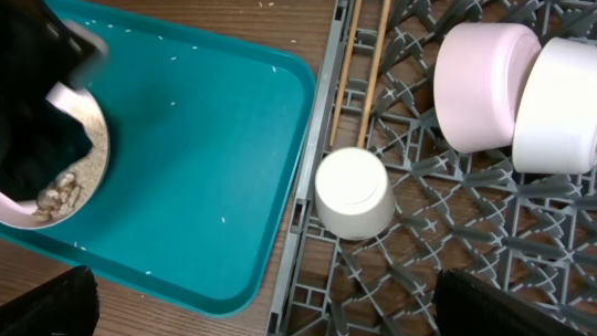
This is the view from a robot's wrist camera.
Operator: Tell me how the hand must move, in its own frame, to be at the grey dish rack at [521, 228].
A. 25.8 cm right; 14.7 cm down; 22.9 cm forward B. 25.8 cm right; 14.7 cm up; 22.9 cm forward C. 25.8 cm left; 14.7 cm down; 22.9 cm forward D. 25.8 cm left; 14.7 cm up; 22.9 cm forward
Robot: A.
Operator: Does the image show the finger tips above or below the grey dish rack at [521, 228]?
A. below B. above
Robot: A.
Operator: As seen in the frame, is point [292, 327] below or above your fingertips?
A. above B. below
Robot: B.
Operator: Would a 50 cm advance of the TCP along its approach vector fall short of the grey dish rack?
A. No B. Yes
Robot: A.
